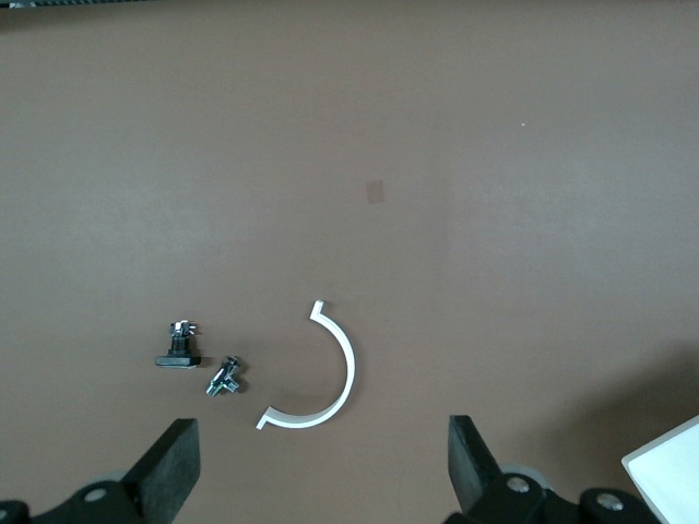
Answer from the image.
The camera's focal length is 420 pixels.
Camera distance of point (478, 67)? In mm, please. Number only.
559
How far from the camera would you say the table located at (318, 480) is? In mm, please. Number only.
591
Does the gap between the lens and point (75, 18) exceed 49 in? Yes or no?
No
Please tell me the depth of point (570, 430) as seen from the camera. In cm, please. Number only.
55.9
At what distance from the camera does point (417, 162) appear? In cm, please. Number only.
56.9
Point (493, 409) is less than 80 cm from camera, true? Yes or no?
Yes
